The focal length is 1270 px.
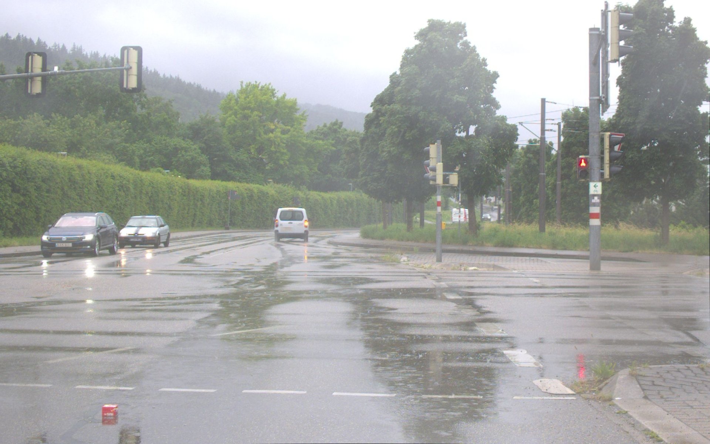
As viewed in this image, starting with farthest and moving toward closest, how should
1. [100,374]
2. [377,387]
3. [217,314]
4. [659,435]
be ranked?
[217,314], [100,374], [377,387], [659,435]

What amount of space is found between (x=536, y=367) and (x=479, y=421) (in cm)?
332

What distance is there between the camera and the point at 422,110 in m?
52.8

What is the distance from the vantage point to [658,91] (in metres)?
47.6

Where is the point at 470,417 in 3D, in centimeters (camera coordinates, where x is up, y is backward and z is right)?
(-140, -891, 83)

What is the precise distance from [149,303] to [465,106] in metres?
34.6

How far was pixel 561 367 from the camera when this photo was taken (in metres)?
11.9

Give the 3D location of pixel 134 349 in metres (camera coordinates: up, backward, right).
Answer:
(-1.39, -13.47, -2.32)

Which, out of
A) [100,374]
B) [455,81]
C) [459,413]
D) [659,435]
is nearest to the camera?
[659,435]

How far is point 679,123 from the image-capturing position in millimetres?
44870

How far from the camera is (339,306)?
19158 millimetres

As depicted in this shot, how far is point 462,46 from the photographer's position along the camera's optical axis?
53239 mm

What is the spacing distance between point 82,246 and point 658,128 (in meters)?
20.4

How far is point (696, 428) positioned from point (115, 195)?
62599 millimetres

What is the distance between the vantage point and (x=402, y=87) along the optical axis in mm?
64481

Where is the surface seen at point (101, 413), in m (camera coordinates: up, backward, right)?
(-1.41, -9.17, -1.82)

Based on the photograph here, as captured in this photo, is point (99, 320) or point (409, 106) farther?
point (409, 106)

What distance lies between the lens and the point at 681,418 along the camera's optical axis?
355 inches

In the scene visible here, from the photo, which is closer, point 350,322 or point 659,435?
point 659,435

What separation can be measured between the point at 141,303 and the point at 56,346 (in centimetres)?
574

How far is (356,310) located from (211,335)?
458cm

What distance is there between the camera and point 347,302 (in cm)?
1952

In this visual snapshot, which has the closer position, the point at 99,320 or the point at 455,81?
the point at 99,320
